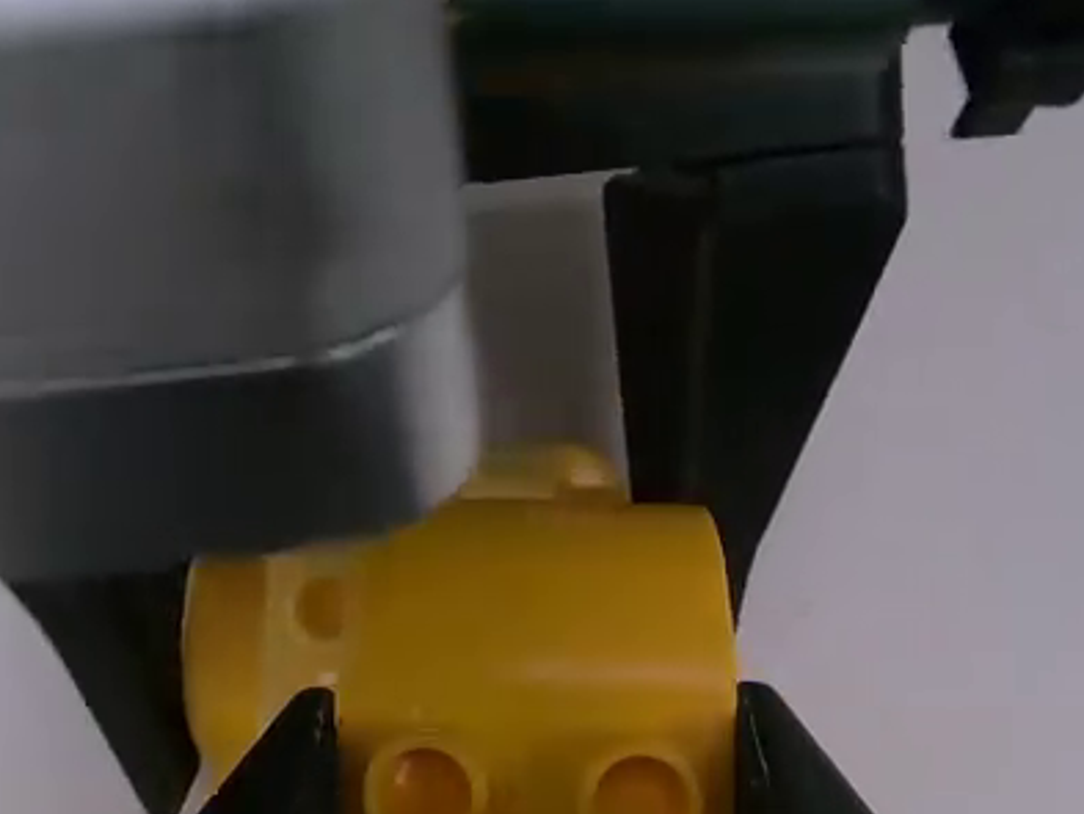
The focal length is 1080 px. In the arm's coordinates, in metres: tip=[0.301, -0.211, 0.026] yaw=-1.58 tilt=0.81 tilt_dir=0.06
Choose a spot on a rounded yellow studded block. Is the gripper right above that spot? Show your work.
Rounded yellow studded block: at (539, 602)
Spot straight below the gripper: (512, 754)
Gap right in the image ≈ 0.003 m
Gap up in the image ≈ 0.012 m
Image right, in the arm's axes = (cos(yaw), sin(yaw)) = (cos(-1.58), sin(-1.58)) = (-0.009, -1.000)
Image up, in the arm's axes = (-sin(yaw), cos(yaw)) = (1.000, -0.009)
Move = gap right × image right + gap up × image up = 0.003 × (-0.009, -1.000) + 0.012 × (1.000, -0.009) = (0.012, -0.003) m
Goal = tip + move = (0.301, -0.211) + (0.012, -0.003) = (0.313, -0.214) m
Length of the move = √(0.012² + (-0.003)²) = 0.012 m
Lined up (within 0.02 m)? 0.012 < 0.02, so yes
